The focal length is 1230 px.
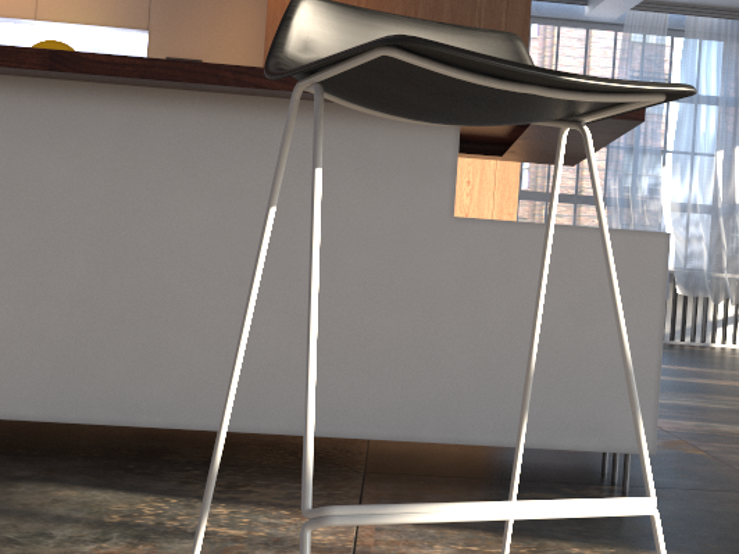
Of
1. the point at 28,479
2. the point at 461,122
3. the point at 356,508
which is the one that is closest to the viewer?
the point at 356,508

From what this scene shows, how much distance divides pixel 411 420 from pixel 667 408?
280 centimetres

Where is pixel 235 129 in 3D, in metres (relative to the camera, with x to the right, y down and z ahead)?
(-0.31, -0.35, 2.99)

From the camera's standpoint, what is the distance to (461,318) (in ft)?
9.79

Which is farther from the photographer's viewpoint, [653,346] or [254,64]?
[254,64]

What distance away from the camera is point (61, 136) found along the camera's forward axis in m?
3.00

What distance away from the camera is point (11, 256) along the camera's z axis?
3.00 m

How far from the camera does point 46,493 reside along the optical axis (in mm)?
2668

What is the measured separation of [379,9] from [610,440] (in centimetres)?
265

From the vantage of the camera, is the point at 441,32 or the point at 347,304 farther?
the point at 347,304

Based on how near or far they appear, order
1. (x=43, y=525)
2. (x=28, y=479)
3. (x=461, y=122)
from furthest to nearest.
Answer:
(x=28, y=479) > (x=43, y=525) > (x=461, y=122)

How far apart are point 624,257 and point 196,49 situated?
3.18m

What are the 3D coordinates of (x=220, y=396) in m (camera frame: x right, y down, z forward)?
(-0.35, 0.28, 2.99)

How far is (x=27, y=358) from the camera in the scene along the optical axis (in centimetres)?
300

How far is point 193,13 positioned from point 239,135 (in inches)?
112

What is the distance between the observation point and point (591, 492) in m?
3.02

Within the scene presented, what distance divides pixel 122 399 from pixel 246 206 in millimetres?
540

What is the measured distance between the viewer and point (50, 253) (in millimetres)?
3000

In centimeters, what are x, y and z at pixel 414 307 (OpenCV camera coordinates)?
(11, 7, 299)

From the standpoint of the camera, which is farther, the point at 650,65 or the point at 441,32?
the point at 650,65

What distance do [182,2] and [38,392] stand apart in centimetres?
306

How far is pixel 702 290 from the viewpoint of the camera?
13.3 meters

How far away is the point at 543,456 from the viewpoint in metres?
3.65
